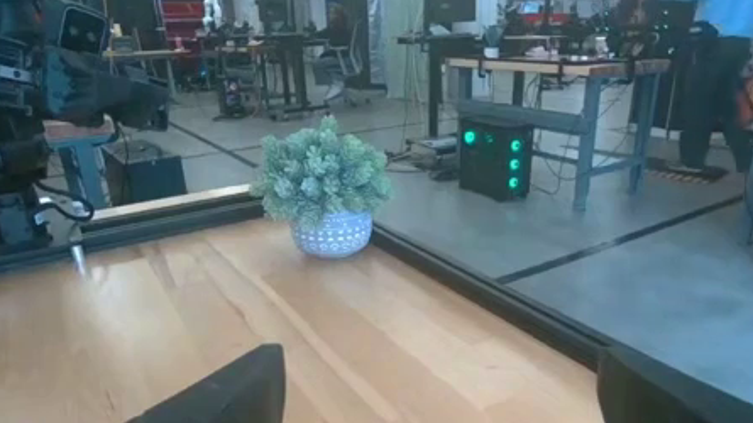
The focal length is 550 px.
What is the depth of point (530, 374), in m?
0.416
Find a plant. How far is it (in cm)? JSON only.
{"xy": [324, 170], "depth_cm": 56.8}
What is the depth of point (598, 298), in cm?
240.4
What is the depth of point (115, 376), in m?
0.432
